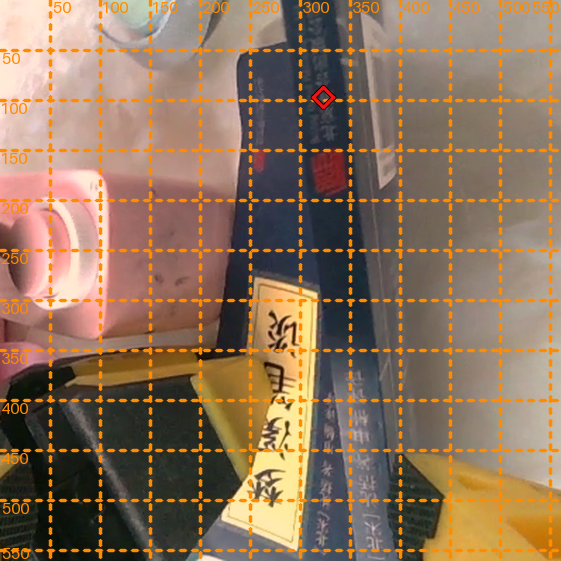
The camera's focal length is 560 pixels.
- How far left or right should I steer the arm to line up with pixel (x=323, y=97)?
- right by 2.4cm
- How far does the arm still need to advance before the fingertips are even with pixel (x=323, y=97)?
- 5.2cm
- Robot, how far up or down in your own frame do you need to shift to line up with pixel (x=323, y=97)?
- up by 5.5cm
